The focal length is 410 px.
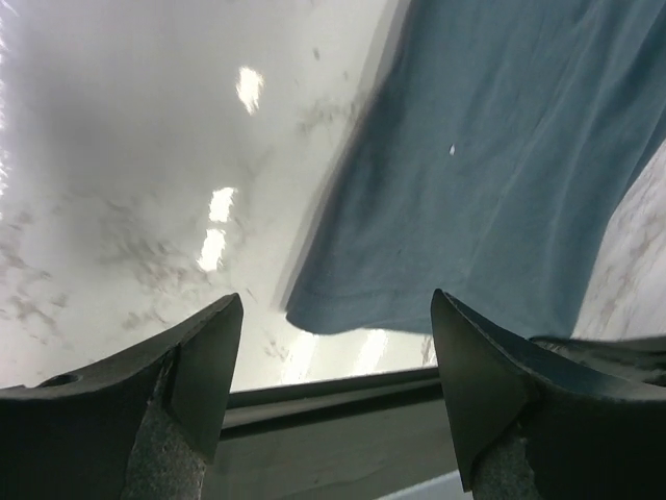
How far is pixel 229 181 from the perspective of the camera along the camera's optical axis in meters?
0.16

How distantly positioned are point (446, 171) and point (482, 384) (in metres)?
0.14

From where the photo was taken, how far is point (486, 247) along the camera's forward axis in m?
0.26

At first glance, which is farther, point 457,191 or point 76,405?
point 457,191

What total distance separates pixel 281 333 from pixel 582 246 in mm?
235

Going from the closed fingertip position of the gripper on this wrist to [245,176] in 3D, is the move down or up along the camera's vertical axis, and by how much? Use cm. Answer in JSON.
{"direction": "up", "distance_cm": 4.8}

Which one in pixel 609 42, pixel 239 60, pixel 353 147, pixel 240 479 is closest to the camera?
pixel 239 60

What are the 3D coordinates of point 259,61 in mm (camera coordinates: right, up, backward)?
(-27, 66, -141)

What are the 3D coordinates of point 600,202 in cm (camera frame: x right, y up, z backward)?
(18.8, 3.5, -28.8)

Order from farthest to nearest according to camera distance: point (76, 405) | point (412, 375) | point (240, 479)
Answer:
point (412, 375) → point (240, 479) → point (76, 405)

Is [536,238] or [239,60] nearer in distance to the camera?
[239,60]

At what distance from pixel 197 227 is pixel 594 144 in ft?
0.82

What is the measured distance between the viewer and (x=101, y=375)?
0.08m

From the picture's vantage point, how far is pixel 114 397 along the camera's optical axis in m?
0.07

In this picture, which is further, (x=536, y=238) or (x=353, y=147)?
(x=536, y=238)

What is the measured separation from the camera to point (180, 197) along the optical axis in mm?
152

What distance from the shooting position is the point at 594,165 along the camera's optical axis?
26.9 cm

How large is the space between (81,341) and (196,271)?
0.05 meters

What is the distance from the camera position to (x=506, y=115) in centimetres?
20.8

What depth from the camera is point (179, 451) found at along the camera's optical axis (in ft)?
0.30

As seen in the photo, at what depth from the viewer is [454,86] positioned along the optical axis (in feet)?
0.60

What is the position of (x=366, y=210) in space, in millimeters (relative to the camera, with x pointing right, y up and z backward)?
(14, 20, -196)

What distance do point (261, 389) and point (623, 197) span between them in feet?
0.98

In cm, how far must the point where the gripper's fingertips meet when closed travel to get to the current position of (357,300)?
7.7

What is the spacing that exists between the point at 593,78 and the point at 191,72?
0.21m

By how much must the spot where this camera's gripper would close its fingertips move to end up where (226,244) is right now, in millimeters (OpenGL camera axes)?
(-45, 22, -21)

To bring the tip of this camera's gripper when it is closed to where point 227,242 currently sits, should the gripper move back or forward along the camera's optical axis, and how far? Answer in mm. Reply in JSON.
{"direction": "forward", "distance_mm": 21}
